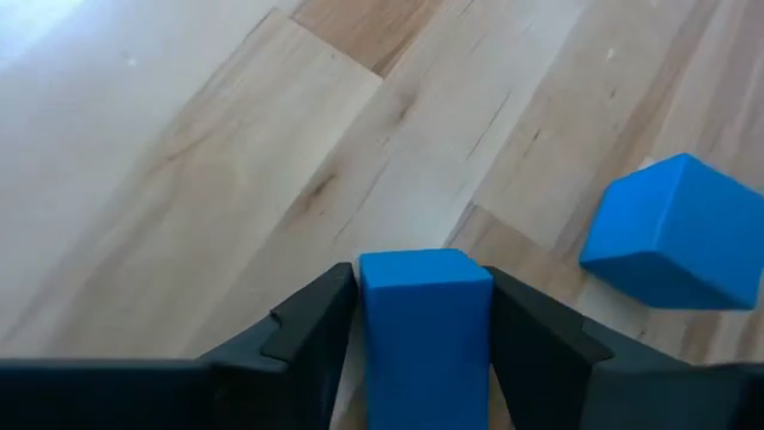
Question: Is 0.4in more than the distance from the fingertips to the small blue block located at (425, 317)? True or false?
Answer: false

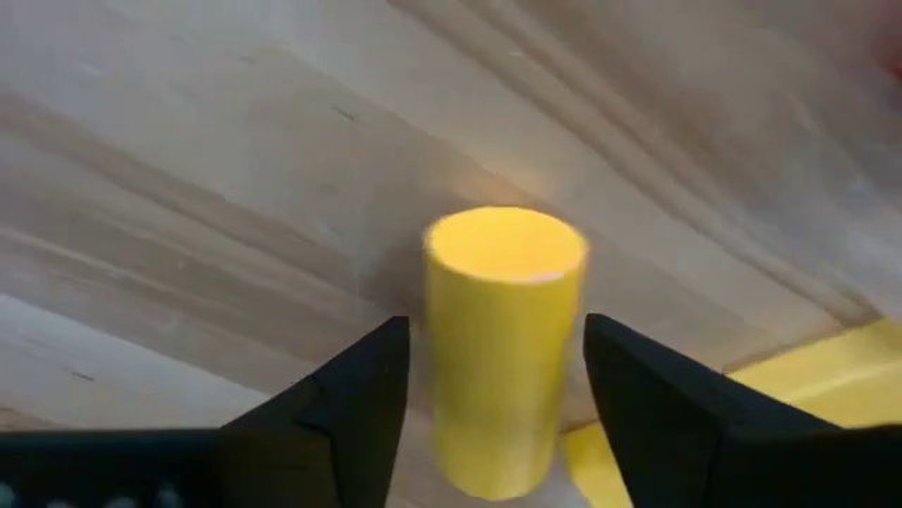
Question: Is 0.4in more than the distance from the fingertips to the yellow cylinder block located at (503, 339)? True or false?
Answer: false

